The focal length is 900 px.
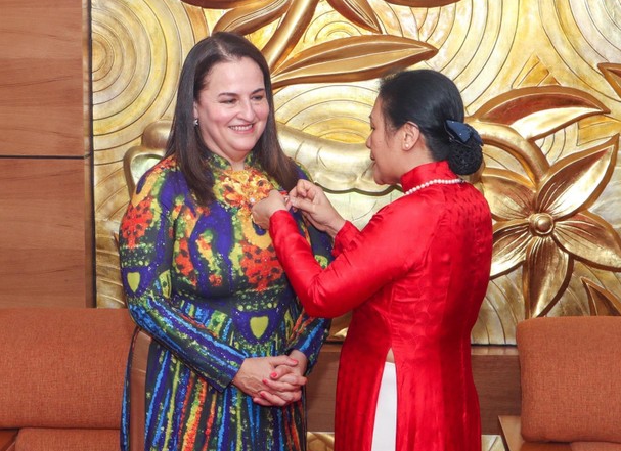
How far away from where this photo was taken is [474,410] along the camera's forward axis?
2040 millimetres

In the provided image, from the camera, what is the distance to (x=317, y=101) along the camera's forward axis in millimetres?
2903

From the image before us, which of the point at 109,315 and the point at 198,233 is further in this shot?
the point at 109,315

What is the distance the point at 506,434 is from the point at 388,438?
0.72m

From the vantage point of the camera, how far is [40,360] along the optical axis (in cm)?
258

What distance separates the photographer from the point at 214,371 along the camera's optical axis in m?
1.89

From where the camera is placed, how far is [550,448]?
2410 millimetres

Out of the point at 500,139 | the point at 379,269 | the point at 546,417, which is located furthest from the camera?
the point at 500,139

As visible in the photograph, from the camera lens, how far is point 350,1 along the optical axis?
9.33 feet

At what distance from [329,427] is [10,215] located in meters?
1.27

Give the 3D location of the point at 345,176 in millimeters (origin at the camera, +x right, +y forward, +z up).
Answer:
(112, 2904, 158)

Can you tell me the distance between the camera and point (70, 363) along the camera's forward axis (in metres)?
2.59

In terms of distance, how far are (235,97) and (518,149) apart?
1.23 m

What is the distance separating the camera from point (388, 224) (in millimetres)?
1818

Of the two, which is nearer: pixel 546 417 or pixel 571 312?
pixel 546 417

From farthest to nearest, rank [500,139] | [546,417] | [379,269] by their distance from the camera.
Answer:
[500,139] > [546,417] > [379,269]

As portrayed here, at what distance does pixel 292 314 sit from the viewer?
2093 mm

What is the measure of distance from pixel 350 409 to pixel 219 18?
145 cm

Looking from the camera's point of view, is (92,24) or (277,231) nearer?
(277,231)

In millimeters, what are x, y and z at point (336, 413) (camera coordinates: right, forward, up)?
(57, 2022, -423)

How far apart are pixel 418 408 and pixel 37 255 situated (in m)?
1.60

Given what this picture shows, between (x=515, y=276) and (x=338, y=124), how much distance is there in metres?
0.76

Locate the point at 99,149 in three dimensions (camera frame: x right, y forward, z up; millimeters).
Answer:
(-691, 2948, 248)
